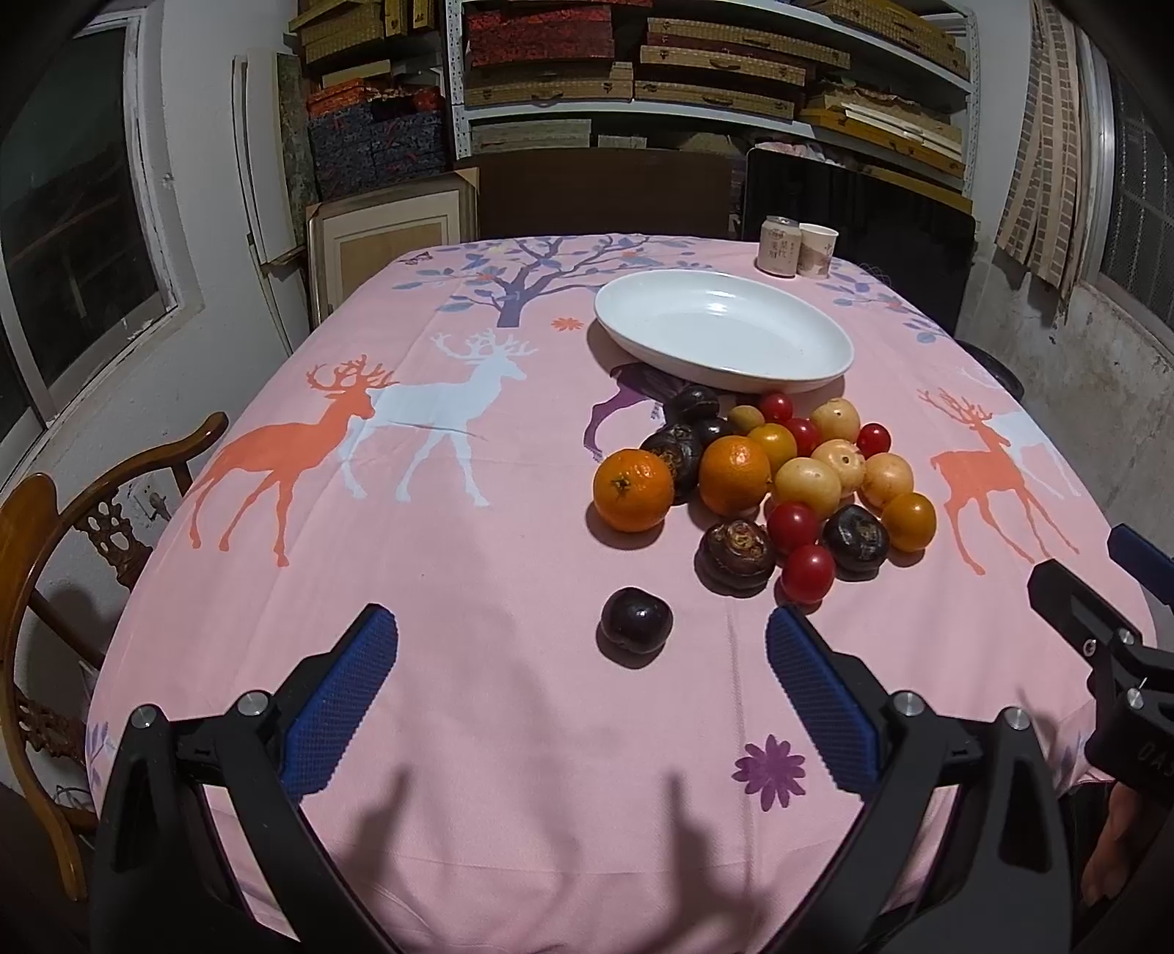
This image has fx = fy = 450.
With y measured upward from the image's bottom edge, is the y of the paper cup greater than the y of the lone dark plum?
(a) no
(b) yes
b
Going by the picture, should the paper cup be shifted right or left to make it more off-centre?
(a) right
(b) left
a
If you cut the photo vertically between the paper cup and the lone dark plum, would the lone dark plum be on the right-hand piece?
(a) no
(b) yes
a
